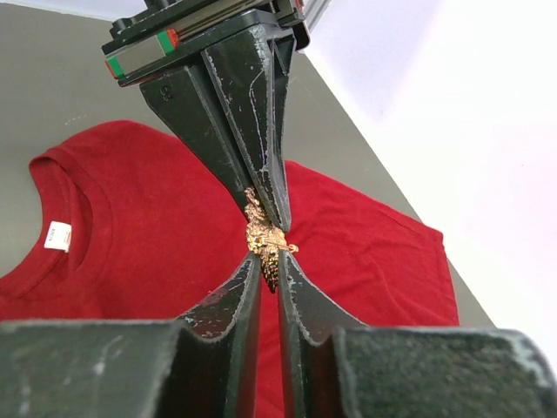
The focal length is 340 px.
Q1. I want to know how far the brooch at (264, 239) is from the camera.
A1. 14 cm

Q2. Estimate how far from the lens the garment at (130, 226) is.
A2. 36 cm

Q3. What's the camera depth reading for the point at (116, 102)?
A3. 45 cm

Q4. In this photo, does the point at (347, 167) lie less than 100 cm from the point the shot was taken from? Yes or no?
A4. yes

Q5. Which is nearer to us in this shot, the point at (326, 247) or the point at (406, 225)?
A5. the point at (326, 247)

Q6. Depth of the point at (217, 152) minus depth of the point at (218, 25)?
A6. 2 cm

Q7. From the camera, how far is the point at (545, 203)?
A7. 55 cm

